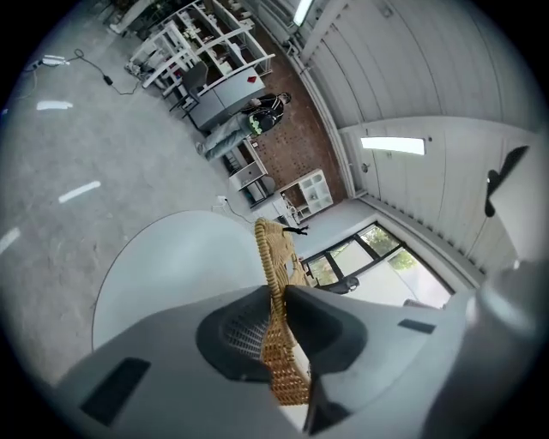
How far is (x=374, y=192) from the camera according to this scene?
2850mm

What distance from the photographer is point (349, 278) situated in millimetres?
1582

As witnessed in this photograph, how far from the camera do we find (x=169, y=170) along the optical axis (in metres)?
1.017

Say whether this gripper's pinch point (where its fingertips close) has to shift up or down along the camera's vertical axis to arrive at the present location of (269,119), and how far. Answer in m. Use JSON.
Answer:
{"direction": "up", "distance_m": 1.529}

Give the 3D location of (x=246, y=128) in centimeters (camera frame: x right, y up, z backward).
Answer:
(-45.4, 142.8, -169.7)

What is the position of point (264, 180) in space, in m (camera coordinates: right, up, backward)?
(-0.293, 1.023, -3.096)

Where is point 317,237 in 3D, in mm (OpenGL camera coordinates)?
(1030, -398, -3155)

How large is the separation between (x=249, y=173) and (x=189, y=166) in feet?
5.370

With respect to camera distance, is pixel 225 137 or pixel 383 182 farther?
pixel 383 182

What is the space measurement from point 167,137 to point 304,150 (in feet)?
9.283

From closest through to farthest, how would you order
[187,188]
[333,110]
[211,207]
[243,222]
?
[187,188] < [211,207] < [243,222] < [333,110]

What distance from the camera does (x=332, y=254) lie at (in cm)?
298.3

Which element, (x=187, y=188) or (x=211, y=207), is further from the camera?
(x=211, y=207)

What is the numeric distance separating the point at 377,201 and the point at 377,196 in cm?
11.4

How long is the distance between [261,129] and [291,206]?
175.0 centimetres

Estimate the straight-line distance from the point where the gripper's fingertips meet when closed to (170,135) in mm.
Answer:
2047

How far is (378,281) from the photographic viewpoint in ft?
6.336

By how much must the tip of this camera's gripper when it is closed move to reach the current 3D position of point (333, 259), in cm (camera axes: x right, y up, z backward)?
(130.3, -81.3, -270.5)

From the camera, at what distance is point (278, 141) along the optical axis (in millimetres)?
2822

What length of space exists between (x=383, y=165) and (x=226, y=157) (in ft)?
11.383

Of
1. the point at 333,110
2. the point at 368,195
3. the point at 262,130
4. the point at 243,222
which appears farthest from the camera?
the point at 368,195

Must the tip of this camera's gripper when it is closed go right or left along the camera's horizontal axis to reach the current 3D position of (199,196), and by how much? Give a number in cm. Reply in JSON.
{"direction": "left", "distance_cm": 88.6}

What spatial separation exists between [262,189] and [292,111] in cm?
202.5

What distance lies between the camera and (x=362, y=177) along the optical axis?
3046mm

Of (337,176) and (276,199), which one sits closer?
(276,199)

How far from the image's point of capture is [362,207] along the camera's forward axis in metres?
3.093

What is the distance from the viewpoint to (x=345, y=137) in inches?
108.04
